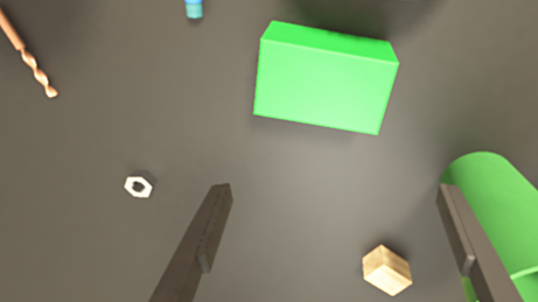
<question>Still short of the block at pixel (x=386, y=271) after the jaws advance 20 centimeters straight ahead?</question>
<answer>Nope</answer>
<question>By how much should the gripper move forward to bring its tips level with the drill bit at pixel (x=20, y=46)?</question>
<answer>13.3 centimeters</answer>
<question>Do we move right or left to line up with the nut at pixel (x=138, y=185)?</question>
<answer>Left</answer>
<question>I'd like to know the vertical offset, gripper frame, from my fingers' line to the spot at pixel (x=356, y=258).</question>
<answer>Down 20.8 centimeters</answer>
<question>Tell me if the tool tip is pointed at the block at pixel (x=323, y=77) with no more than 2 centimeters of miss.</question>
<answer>Yep</answer>
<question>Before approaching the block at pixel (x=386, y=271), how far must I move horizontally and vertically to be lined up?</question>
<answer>Right 5.1 centimeters; down 19.6 centimeters</answer>
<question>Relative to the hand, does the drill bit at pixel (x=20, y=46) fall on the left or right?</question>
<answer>Left</answer>
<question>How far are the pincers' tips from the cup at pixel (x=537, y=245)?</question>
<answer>13.1 centimeters</answer>
